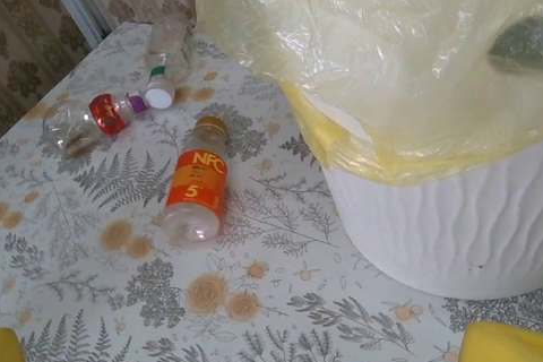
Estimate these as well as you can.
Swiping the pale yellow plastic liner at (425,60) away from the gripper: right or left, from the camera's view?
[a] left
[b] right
b

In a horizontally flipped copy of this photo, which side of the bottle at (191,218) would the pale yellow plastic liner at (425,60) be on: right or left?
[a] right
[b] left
b

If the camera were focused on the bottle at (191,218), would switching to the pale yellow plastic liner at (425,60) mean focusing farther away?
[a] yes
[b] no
b

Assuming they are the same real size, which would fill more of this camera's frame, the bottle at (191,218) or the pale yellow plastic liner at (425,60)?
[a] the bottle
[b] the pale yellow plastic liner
b

